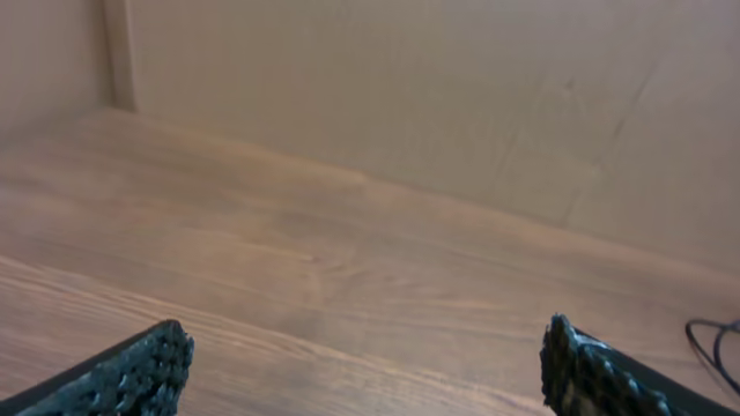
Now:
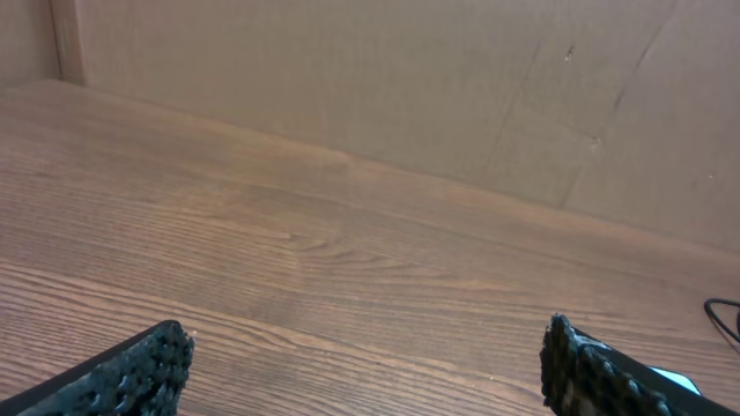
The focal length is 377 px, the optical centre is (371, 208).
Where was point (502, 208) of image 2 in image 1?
[504, 228]
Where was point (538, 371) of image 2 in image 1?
[521, 379]
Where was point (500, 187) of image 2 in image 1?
[504, 207]
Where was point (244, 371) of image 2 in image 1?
[275, 376]
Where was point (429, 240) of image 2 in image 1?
[433, 261]
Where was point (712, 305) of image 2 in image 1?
[693, 326]
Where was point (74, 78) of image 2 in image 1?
[126, 104]
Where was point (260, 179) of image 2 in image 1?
[286, 203]
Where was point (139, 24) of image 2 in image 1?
[181, 60]
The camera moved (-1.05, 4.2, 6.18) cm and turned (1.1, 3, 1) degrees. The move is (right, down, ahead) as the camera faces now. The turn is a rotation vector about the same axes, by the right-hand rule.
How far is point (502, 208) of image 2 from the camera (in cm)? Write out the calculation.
In image 1: (504, 228)
Lens distortion: small
Without the rotation = (504, 228) rotated by (-1.1, -3, -1) degrees = (483, 233)
Disparity in y = 233 − 208 = 25 px
Pixels from centre = 233 − 208 = 25 px
Depth = (focal length × move down − pixels from centre × move ahead) ÷ disparity = (377 × 4.2 − 25 × 6.18) ÷ 25 = (1583.4 − 154.5) ÷ 25 = 1428.9 ÷ 25 = 57.2 cm
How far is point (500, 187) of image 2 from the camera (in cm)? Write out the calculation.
In image 1: (504, 207)
Lens distortion: small
Without the rotation = (504, 207) rotated by (-1.1, -3, -1) degrees = (482, 212)
Disparity in y = 212 − 187 = 25 px
Pixels from centre = 212 − 208 = 4 px
Depth = (focal length × move down − pixels from centre × move ahead) ÷ disparity = (377 × 4.2 − 4 × 6.18) ÷ 25 = (1583.4 − 24.72) ÷ 25 = 1558.68 ÷ 25 = 62.3 cm
